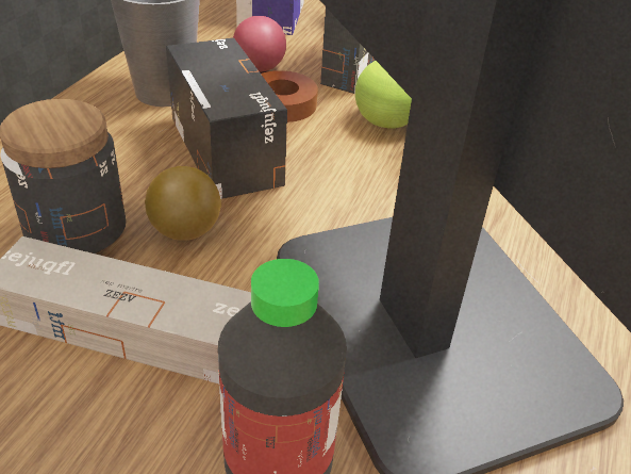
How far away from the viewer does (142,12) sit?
60.8 cm

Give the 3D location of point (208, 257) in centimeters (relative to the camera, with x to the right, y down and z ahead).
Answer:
(-8.0, 1.5, 52.2)

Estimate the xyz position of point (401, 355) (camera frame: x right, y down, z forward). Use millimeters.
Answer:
(56, 76, 447)

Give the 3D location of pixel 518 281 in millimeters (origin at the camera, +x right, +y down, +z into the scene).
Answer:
(149, 33, 505)

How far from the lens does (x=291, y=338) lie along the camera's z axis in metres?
0.309

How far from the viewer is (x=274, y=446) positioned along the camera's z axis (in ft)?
1.106

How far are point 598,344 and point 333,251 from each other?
0.198 m

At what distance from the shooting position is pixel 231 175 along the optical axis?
0.564m

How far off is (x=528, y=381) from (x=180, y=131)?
0.379m

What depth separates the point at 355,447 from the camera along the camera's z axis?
0.405m

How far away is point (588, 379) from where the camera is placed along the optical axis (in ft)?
1.440

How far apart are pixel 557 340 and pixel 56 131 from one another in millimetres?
361

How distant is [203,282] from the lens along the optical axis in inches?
17.62

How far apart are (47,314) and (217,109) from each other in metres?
0.199

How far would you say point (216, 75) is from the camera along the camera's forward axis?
1.902 feet

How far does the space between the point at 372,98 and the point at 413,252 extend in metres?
0.260

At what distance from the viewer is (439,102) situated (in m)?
0.353
